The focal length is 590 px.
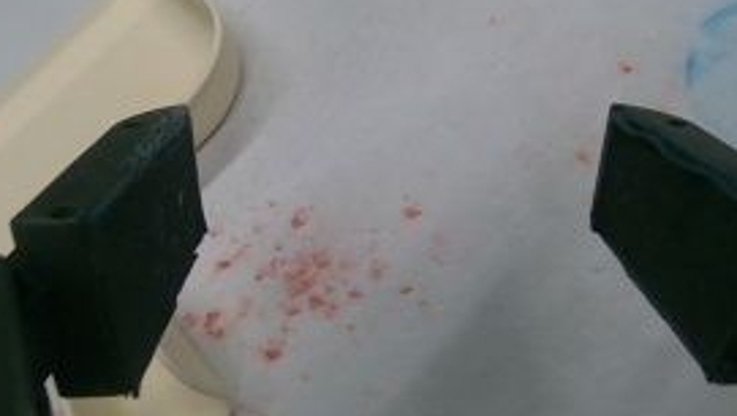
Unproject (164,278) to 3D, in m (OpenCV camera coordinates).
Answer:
(-0.033, 0.011, 0.097)

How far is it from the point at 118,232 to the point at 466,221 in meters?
0.091

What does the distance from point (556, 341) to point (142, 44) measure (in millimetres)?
176

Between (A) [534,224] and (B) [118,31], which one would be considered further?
(B) [118,31]

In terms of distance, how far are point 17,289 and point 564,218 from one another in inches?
4.53

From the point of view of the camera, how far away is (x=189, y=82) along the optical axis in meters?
0.202

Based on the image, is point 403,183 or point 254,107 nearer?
point 403,183

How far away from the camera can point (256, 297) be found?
16.0 centimetres

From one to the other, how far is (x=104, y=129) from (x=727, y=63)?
0.192 meters

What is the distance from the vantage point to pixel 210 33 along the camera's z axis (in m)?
0.199

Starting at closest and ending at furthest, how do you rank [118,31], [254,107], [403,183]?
[403,183]
[254,107]
[118,31]

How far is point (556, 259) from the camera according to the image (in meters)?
0.140

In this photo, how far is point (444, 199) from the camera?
15.5 cm

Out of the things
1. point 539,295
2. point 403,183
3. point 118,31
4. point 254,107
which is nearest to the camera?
point 539,295

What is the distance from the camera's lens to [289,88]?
188 mm

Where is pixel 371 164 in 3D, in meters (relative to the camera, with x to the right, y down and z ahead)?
(0.001, -0.012, 0.167)

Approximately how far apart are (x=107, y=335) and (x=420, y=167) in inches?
3.90

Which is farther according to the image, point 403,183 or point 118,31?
point 118,31

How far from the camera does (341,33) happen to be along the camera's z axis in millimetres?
191

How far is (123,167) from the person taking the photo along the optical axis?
0.290 feet

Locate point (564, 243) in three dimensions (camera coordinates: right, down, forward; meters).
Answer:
(0.047, 0.008, 0.141)

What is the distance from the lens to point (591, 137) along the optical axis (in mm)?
150

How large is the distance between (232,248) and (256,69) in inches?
2.52
